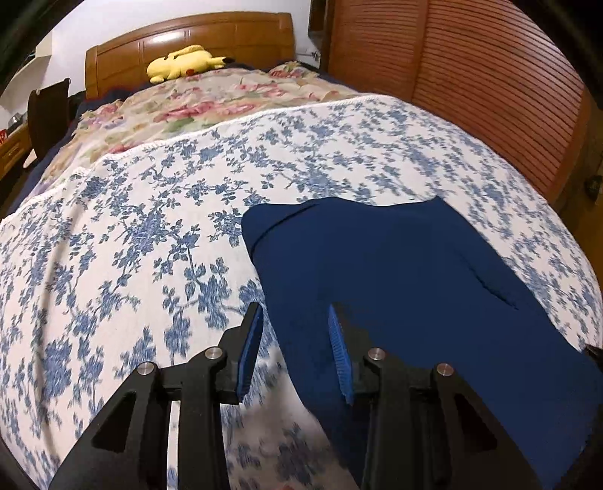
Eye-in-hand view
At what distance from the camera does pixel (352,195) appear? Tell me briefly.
From the lens, pixel (352,195) is about 27.9cm away.
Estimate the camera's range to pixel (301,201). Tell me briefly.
From the lens, pixel (301,201) is about 26.3cm away.
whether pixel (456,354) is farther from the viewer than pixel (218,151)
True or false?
false
